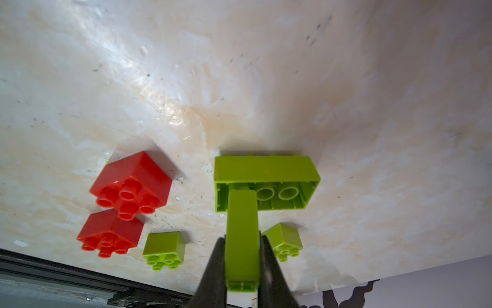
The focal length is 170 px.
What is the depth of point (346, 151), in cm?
12.4
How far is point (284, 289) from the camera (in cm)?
6.0
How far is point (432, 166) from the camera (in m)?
0.144
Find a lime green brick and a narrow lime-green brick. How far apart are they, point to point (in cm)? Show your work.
Lime green brick: pixel (282, 179), depth ≈ 10.0 cm
Narrow lime-green brick: pixel (282, 235), depth ≈ 17.5 cm
Difference across the image ≈ 6.9 cm
Depth difference = 17.5 − 10.0 = 7.5 cm
Straight-line distance = √(difference across the image² + depth difference²) = √(6.9² + 7.5²) = 10.2 cm
